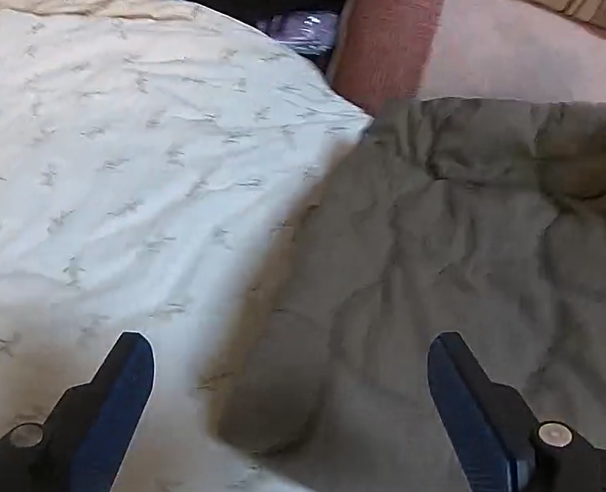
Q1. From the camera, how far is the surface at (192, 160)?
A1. 37.2 centimetres

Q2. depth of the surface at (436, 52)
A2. 47.9 centimetres

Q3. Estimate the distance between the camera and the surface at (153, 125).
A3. 39.0 centimetres

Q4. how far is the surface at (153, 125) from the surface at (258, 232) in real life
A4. 14.7 centimetres

